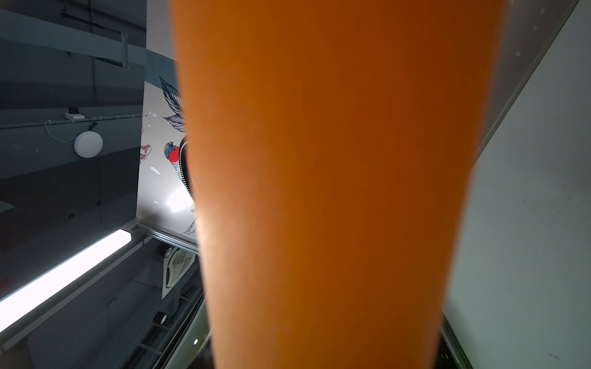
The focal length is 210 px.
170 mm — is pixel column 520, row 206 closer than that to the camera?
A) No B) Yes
A
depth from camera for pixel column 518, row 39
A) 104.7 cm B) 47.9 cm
B
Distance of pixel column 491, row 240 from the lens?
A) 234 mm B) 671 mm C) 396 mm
C
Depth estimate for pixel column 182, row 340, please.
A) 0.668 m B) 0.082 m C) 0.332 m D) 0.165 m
B
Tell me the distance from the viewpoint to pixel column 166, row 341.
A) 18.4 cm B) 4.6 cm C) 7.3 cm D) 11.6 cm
C
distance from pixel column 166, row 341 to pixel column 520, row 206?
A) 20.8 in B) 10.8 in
A
